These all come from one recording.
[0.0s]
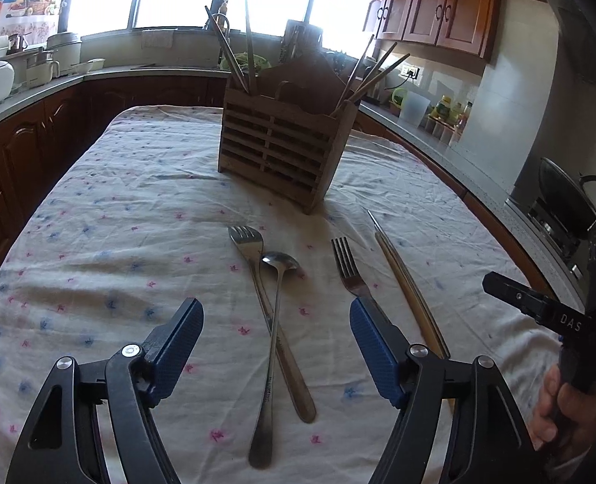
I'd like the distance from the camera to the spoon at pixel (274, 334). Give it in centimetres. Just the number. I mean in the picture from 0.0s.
17.1
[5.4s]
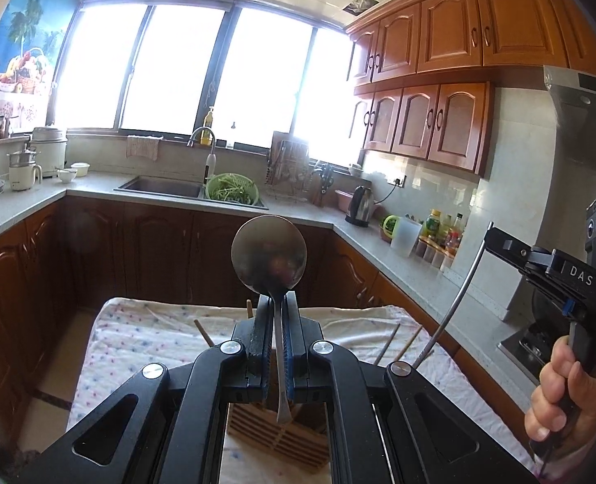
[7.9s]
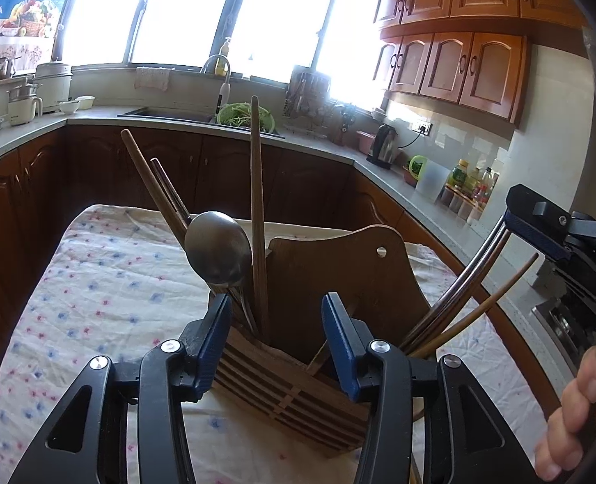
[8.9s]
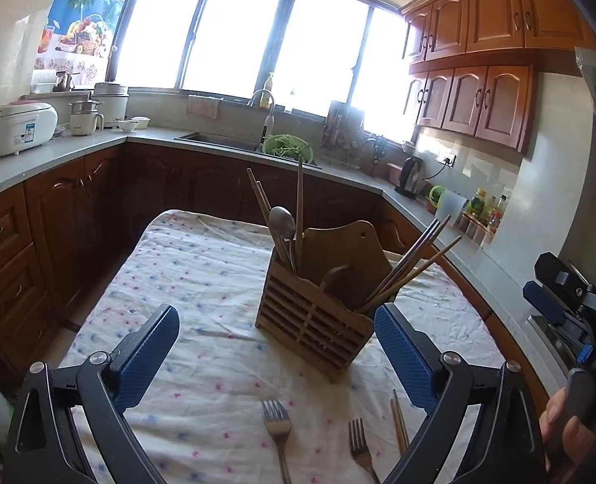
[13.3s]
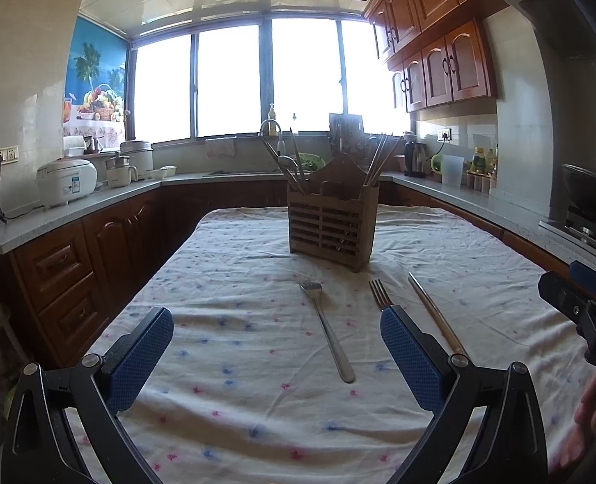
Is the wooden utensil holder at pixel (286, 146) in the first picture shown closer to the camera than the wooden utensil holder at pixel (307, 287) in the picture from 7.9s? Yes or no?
No.
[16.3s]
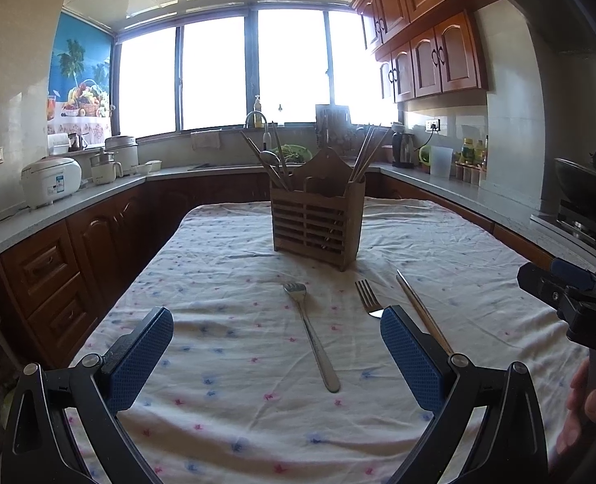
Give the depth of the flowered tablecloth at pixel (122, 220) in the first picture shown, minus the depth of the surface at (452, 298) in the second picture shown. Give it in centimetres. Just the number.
-57.4
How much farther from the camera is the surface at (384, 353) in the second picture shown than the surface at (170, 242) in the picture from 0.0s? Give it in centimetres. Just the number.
32.4
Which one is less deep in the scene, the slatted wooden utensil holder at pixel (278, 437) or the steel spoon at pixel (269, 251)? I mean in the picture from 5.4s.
steel spoon
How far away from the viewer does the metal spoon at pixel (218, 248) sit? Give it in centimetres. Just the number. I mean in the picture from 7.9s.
10.6
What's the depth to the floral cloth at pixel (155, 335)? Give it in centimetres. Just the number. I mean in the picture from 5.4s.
39.9
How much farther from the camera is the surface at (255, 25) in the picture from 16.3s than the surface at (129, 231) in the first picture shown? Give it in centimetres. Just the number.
137.2
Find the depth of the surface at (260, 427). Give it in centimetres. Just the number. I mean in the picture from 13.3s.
15.0
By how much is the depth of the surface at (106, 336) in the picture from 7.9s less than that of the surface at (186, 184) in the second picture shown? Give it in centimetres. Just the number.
122.6
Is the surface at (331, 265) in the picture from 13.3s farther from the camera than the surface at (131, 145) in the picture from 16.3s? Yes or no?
No.
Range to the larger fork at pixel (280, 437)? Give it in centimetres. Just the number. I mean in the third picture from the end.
20.6
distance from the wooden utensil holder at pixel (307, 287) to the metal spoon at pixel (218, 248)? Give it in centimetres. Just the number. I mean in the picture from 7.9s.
9.0
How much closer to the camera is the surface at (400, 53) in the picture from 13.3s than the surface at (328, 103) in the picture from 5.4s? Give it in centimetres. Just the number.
49.9
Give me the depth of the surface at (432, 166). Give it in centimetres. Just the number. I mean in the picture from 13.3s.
114.0
